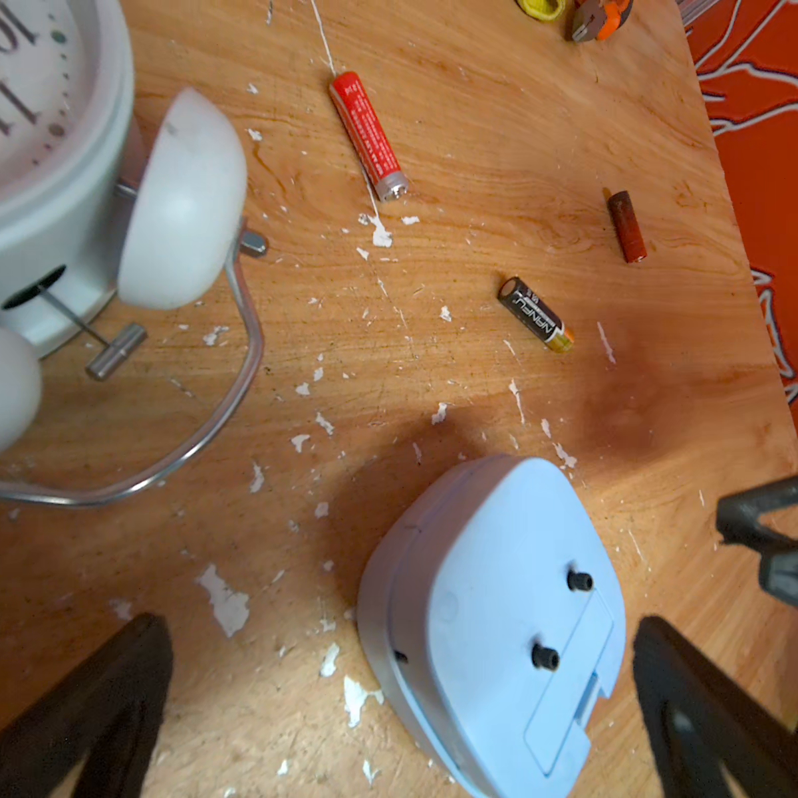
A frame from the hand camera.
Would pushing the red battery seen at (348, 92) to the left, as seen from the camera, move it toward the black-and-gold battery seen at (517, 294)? no
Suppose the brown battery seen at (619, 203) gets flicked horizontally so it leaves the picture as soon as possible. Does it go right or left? right
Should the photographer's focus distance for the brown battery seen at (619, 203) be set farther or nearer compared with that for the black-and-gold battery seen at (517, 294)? farther
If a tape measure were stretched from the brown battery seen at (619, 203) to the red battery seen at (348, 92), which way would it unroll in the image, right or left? left
